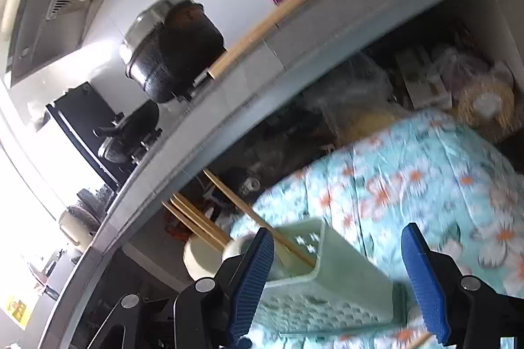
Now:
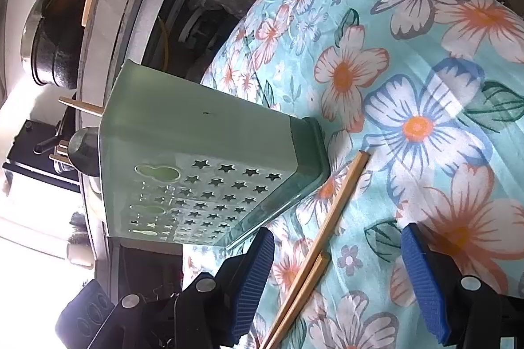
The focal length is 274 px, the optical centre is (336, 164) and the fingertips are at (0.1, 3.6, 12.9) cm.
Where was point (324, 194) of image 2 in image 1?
[401, 338]
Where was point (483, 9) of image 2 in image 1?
out of view
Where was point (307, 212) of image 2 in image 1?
[384, 344]
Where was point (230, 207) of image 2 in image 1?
[326, 322]
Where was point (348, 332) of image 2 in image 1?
out of view
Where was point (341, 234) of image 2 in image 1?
out of view
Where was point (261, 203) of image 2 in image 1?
[349, 326]
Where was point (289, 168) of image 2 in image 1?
[387, 317]
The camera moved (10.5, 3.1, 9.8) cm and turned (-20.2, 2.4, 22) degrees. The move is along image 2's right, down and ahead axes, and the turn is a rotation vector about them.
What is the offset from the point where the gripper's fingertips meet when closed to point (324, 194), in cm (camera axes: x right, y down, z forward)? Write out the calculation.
Same point in image 1: (401, 338)
Lens distortion: too large to triangulate
Depth by eye ≈ 17.4 cm
Right of the camera = (x - centre x) · depth / focal length = (324 - 336) · 17.4 / 274 = -0.8 cm
Down from the camera = (y - centre y) · depth / focal length = (194 - 164) · 17.4 / 274 = 1.9 cm
Offset = (right, down, depth) - fingertips = (-0.8, 1.9, 17.4) - (0.1, 3.6, 12.9) = (-0.9, -1.7, 4.5) cm
Between the fingers? no
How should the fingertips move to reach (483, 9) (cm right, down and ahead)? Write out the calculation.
Same point in image 1: out of view, so can't triangulate
Depth by eye ≈ 11.3 cm
Right of the camera ≈ 7.8 cm
Down from the camera ≈ -8.3 cm
Offset = (right, down, depth) - fingertips = (7.8, -8.3, 11.3) - (0.1, 3.6, 12.9) = (7.7, -11.9, -1.6) cm
Between the fingers? no
